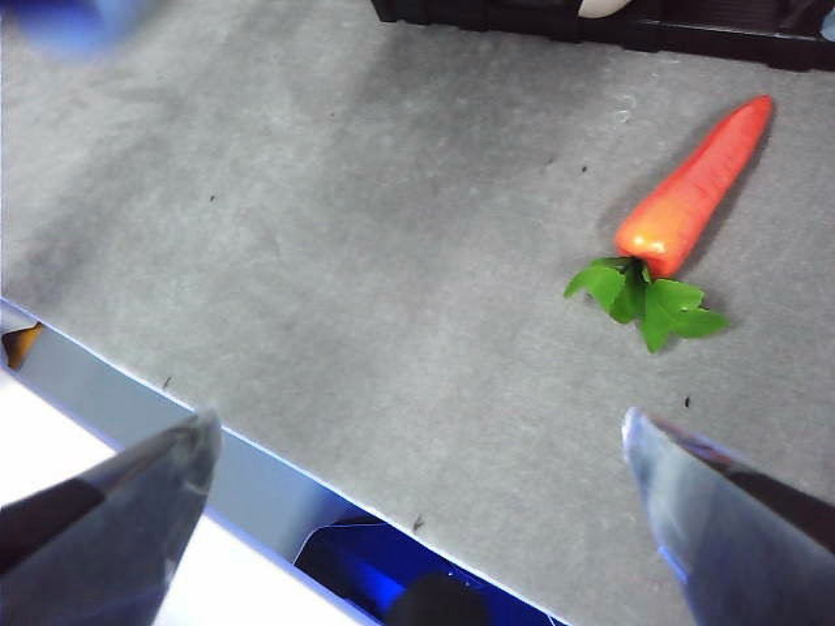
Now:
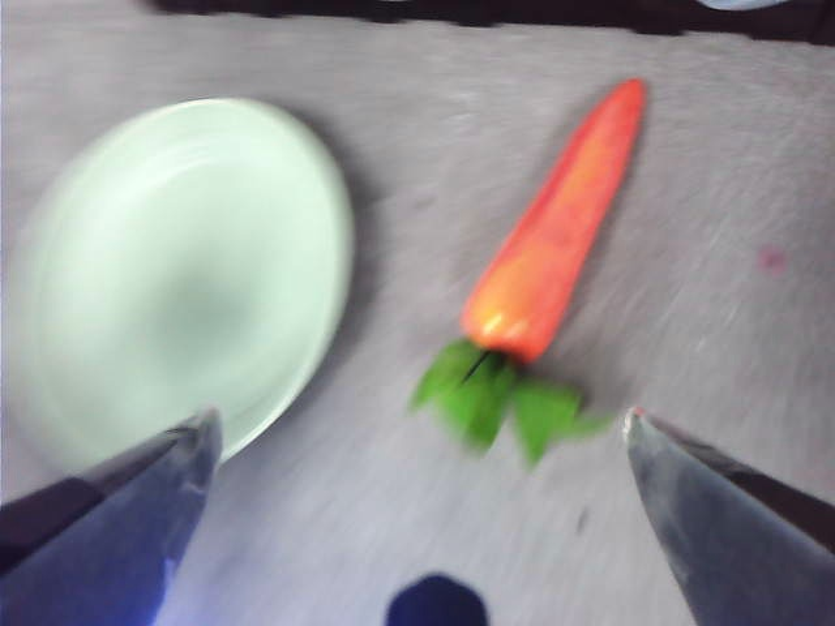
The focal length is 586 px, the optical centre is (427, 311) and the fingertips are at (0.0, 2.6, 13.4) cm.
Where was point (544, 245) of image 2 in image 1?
[688, 190]
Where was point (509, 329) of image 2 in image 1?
[653, 244]
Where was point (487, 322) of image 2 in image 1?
[636, 238]
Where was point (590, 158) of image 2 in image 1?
[730, 138]
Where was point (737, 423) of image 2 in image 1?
[824, 343]
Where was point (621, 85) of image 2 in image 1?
[755, 98]
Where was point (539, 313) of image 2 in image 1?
[678, 237]
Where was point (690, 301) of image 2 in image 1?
[794, 256]
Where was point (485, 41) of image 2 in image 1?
[646, 61]
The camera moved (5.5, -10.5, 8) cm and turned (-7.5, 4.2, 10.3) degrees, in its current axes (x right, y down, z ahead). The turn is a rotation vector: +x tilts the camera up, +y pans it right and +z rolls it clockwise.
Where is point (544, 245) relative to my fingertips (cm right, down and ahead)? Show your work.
Same point in image 1: (688, 190)
Lens distortion: small
Without the rotation = (688, 190) rotated by (7.5, -4.2, -10.3) degrees = (615, 70)
Parallax in y = 70 − 245 = -175 px
Pixels from centre = 70 − 311 = -241 px
Depth = (focal length × move down − pixels from centre × move ahead) / parallax = (586 × (-10.5) − (-241) × 8) / (-175) = (-6153 − (-1928)) / (-175) = -4225 / (-175) = 24.1 cm
Right of the camera = (x − centre x) × depth / focal length = (544 − 427) × 24.1 / 586 = 4.8 cm
Down from the camera = (y − centre y) × depth / focal length = (245 − 311) × 24.1 / 586 = -2.7 cm
From the fingertips = (right, down, depth) − fingertips = (4.8, -2.7, 24.1) − (0.0, 2.6, 13.4) = (4.8, -5.3, 10.7) cm
Between the fingers? no
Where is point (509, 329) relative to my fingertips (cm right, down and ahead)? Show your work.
Same point in image 1: (653, 244)
Lens distortion: small
Without the rotation = (653, 244) rotated by (7.5, -4.2, -10.3) degrees = (588, 132)
Parallax in y = 132 − 329 = -197 px
Pixels from centre = 132 − 311 = -179 px
Depth = (focal length × move down − pixels from centre × move ahead) / parallax = (586 × (-10.5) − (-179) × 8) / (-197) = (-6153 − (-1432)) / (-197) = -4721 / (-197) = 24.0 cm
Right of the camera = (x − centre x) × depth / focal length = (509 − 427) × 24.0 / 586 = 3.4 cm
Down from the camera = (y − centre y) × depth / focal length = (329 − 311) × 24.0 / 586 = 0.7 cm
From the fingertips = (right, down, depth) − fingertips = (3.4, 0.7, 24.0) − (0.0, 2.6, 13.4) = (3.4, -1.9, 10.6) cm
Between the fingers? no
